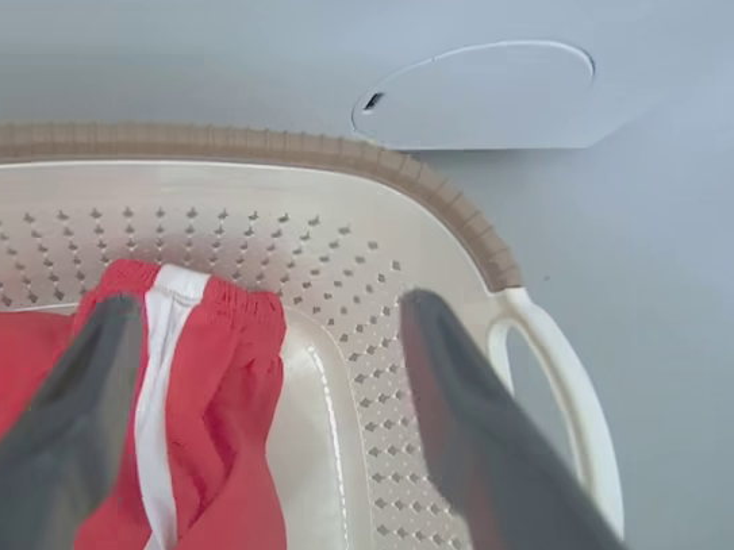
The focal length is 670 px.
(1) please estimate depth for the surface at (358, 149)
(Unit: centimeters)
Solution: roughly 24 centimeters
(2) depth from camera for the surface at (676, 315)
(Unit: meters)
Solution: roughly 0.45 meters
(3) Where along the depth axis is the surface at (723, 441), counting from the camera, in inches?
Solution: roughly 17 inches
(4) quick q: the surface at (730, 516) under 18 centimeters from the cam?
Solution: no
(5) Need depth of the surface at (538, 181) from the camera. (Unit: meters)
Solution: roughly 0.44 meters
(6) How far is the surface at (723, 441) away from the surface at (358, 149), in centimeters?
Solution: roughly 33 centimeters
